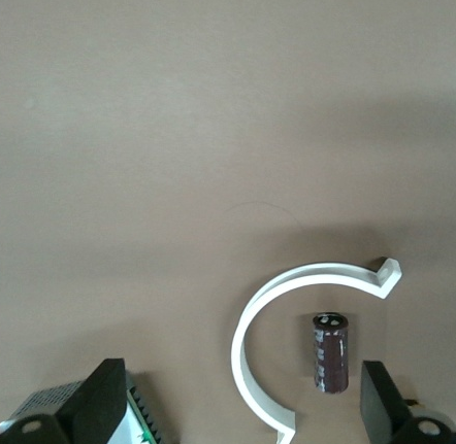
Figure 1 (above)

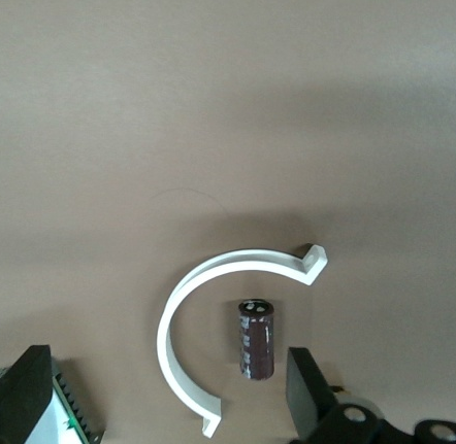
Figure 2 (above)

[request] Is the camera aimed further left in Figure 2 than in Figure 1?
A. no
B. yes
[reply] A.
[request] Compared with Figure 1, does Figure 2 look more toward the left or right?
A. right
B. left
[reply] A.
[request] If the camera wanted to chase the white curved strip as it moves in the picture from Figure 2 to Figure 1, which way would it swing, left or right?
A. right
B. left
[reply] A.
